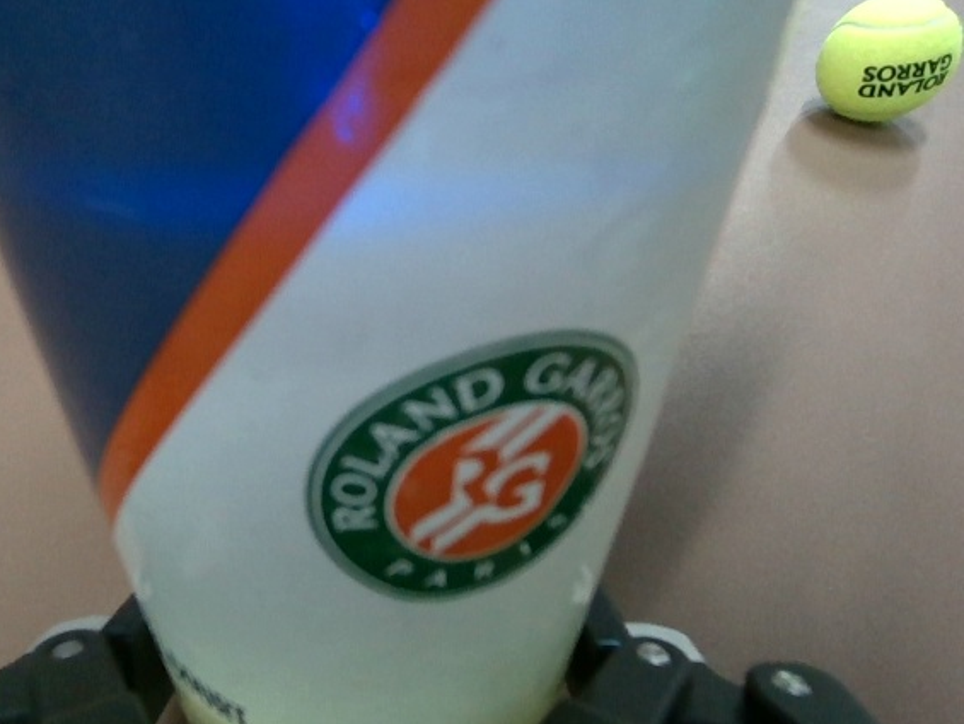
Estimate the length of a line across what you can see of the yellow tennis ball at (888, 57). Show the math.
True size ≈ 6.5 cm
Edges: (845, 14), (930, 98)
Size in the image = √((930 - 845)² + (98 - 14)²) = 120 px
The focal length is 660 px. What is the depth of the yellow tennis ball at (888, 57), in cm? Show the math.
Distance = focal length × true size / size in the image = 660 × 6.5 / 120 = 35.8 cm
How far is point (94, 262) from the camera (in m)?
0.061
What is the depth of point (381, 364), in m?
0.064
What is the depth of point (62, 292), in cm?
6.5
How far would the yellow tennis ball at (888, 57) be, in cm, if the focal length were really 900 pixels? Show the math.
Distance = focal length × true size / size in the image = 900 × 6.5 / 120 = 48.8 cm
